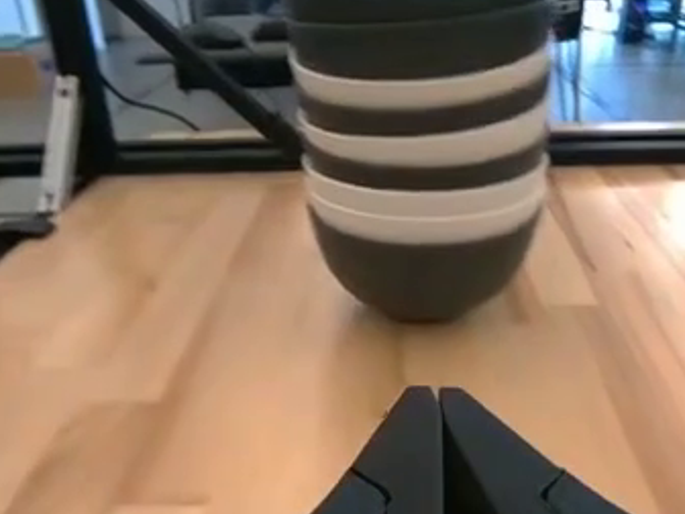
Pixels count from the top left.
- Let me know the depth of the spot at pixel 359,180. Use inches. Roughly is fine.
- about 14 in
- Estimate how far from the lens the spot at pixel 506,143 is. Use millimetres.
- about 352 mm
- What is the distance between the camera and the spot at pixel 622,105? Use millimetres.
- about 4513 mm
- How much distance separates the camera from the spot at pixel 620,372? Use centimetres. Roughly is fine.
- about 38 cm
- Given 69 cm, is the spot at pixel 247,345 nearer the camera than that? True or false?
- true
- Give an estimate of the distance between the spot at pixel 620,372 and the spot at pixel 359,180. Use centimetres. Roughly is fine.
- about 19 cm
